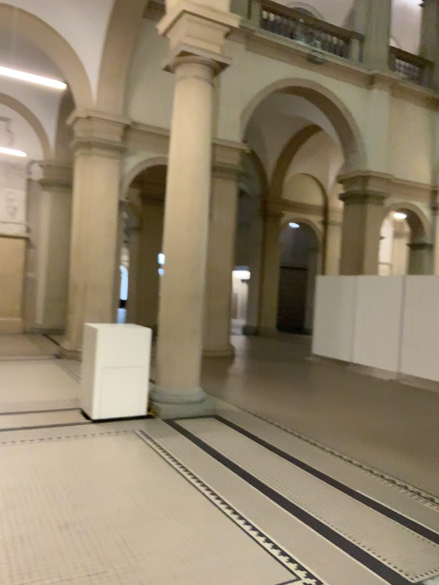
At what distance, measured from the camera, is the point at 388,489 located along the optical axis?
148 inches

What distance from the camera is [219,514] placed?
321 centimetres

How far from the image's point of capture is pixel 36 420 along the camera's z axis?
4824mm

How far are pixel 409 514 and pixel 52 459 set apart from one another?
2740 millimetres

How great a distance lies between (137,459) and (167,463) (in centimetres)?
27

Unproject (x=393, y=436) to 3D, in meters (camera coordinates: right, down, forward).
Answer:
(1.75, 1.48, 4.98)

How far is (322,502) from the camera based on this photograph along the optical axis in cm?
345

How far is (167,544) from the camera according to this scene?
9.26 ft

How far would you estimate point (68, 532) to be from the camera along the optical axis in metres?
2.88

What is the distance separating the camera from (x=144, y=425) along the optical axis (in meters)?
4.99

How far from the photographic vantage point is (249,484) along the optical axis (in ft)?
12.1

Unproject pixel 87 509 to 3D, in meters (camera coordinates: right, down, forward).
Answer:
(-0.86, 1.42, 3.17)

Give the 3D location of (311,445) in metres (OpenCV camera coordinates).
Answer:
(0.86, 1.47, 4.66)

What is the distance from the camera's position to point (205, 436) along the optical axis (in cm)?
475
